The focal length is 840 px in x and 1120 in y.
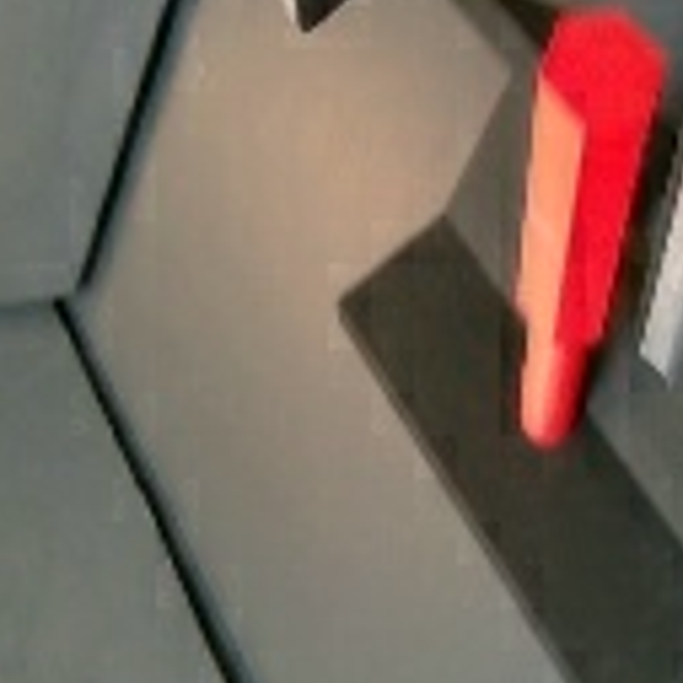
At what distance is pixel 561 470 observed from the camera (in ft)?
0.719

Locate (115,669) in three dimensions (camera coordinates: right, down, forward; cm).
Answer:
(-9.0, 9.9, 35.4)

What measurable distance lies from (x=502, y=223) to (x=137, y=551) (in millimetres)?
208

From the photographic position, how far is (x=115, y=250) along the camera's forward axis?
15.46 inches

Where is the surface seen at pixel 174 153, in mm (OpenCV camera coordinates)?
(-68, -59, 357)

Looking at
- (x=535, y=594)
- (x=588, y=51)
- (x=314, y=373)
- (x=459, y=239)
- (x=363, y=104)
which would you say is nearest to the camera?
(x=588, y=51)

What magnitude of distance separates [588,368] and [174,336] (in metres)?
0.197

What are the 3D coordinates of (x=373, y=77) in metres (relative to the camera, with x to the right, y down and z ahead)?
(0.011, -0.066, 0.280)

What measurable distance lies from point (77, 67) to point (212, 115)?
63 mm

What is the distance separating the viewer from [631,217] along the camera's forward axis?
0.206 metres

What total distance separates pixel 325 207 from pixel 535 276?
0.135 m

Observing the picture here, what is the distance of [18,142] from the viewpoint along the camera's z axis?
37.6 centimetres

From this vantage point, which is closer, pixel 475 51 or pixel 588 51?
pixel 588 51

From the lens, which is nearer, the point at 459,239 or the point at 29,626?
the point at 459,239

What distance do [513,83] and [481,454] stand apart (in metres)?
0.080

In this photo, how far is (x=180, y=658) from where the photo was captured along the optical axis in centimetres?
35.1

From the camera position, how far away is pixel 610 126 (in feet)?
0.445

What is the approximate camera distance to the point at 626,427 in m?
0.217

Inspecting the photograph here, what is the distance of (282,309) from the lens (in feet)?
1.043

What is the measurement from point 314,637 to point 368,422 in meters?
0.070

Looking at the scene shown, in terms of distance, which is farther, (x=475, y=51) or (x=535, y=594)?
(x=475, y=51)

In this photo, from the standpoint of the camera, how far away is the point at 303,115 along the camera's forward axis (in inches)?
11.96

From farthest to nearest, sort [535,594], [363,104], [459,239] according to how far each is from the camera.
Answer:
[363,104], [459,239], [535,594]
